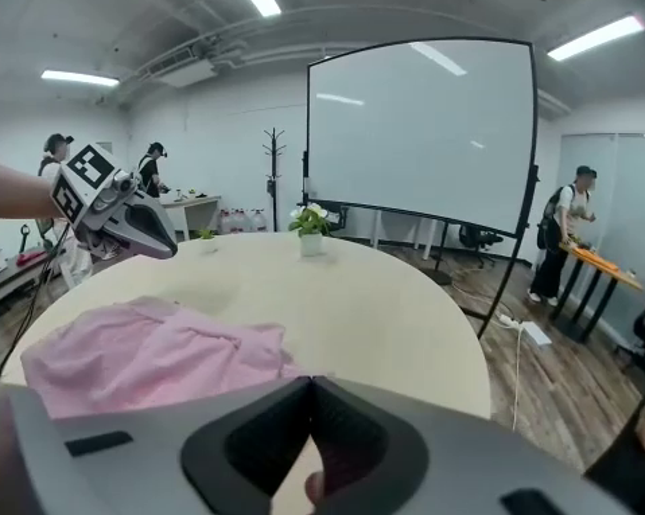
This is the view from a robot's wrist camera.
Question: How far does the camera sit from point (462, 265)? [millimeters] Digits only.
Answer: 2574

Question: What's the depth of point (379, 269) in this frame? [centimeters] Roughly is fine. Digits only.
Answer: 52

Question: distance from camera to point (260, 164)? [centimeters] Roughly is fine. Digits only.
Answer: 306

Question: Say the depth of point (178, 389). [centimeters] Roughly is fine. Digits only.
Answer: 16

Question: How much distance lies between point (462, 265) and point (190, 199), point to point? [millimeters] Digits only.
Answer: 4304

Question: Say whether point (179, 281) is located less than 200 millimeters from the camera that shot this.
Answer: no

